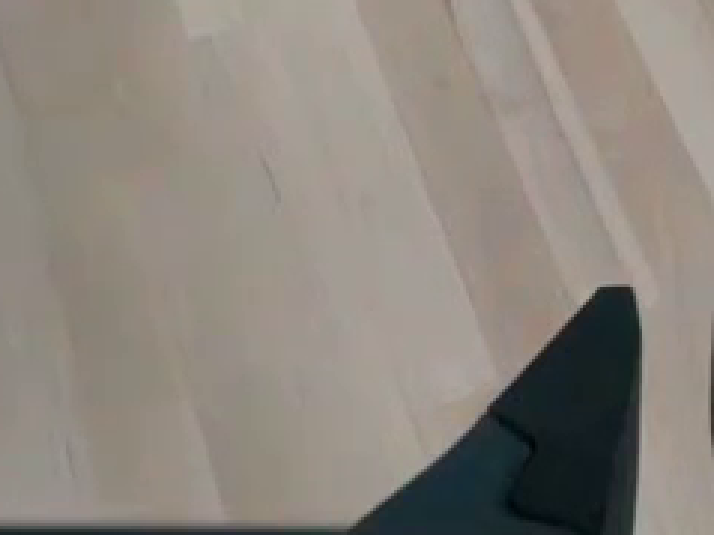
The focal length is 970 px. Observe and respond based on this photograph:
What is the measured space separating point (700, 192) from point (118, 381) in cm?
31.0

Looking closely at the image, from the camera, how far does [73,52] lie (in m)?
0.562

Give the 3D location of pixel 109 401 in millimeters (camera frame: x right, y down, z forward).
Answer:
(-113, 62, 503)

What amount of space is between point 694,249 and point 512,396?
0.447 metres

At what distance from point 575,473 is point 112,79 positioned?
1.722 feet

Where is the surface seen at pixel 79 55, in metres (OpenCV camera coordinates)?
(-0.147, -0.117, 0.561)

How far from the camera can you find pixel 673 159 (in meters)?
0.507

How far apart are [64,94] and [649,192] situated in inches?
12.57

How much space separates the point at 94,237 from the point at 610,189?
0.267 meters

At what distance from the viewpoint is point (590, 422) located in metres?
0.071

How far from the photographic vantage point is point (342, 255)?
512 millimetres

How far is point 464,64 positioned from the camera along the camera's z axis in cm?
53.7

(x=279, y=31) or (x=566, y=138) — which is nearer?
(x=566, y=138)

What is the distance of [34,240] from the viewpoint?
53.2 cm

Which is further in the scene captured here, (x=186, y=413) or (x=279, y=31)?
(x=279, y=31)

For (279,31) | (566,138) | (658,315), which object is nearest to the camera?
(658,315)

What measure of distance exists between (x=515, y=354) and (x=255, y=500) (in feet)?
0.457

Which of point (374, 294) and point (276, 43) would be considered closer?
point (374, 294)

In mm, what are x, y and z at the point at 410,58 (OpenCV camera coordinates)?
(31, -118, 542)

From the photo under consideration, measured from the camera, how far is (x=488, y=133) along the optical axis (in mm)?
523

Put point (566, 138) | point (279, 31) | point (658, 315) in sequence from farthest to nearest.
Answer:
point (279, 31), point (566, 138), point (658, 315)

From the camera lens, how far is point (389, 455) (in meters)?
0.480

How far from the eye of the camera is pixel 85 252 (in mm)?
527
